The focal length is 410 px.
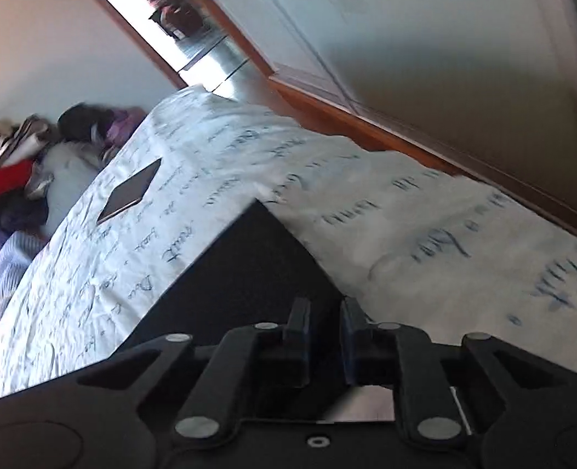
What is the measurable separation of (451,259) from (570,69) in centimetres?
23.1

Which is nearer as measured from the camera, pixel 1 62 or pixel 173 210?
pixel 173 210

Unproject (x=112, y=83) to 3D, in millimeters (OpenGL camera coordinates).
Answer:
(-1158, 963, -2349)

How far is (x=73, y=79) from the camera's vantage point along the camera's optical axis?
2.226m

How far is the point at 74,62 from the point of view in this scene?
218.1 cm

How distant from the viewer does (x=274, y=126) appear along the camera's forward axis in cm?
37.5

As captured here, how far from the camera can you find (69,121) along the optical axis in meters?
2.249

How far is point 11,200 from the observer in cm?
185.7

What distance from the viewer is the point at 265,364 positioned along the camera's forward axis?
91 mm

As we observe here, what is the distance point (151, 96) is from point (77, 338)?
2448 millimetres

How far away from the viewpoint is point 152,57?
7.811 feet

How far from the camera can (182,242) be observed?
0.329 metres

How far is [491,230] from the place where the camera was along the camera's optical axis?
6.77 inches

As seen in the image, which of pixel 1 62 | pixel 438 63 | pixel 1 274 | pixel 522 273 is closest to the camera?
pixel 522 273

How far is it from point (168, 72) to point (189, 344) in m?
2.741

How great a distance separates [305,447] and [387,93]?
74.5 cm

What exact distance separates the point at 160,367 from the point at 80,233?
61.7 cm

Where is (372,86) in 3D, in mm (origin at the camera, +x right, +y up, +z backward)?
(162, 290, -755)

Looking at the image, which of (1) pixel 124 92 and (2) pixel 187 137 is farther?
(1) pixel 124 92

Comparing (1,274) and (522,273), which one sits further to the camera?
(1,274)

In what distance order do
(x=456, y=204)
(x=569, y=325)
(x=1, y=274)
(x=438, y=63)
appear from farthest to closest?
(x=1, y=274)
(x=438, y=63)
(x=456, y=204)
(x=569, y=325)

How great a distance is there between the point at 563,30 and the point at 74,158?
2.332m

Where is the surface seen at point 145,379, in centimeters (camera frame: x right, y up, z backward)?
(-2.7, -2.7, -7.0)
